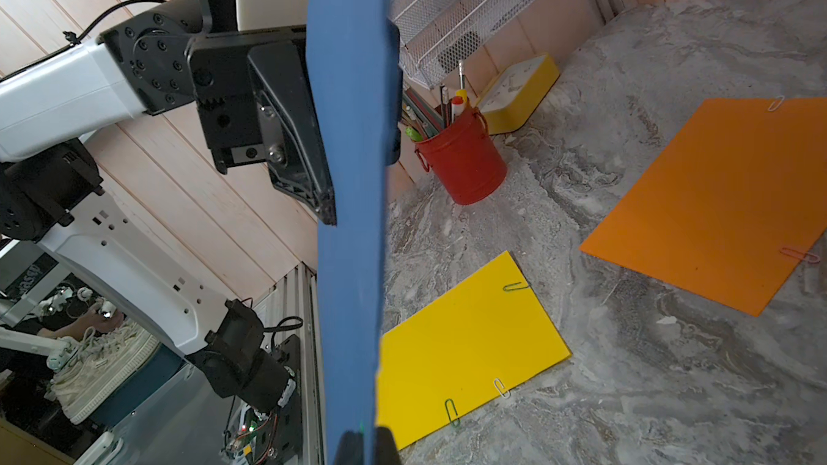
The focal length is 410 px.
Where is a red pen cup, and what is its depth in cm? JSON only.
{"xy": [459, 155], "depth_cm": 56.9}
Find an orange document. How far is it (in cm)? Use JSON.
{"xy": [732, 203], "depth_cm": 34.6}
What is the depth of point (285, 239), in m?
0.838
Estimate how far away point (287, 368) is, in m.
0.580
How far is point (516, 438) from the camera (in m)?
0.333
